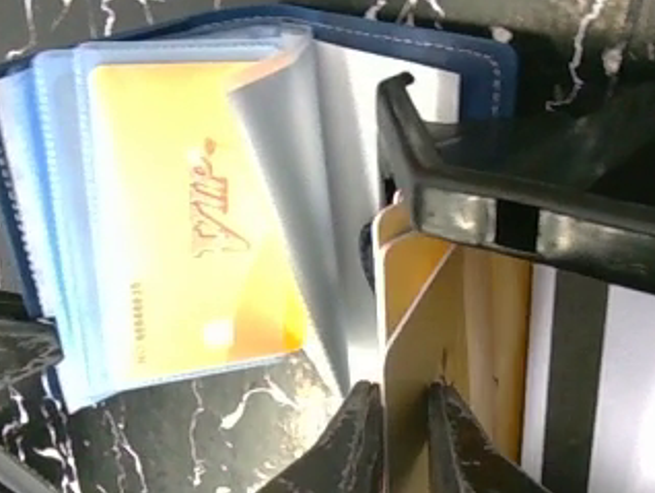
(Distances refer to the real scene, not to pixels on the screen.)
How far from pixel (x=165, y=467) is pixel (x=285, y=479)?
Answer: 26.6cm
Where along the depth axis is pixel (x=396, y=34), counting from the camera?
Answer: 18.1cm
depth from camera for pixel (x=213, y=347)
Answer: 22.4cm
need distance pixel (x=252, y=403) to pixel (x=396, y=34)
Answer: 15.8cm
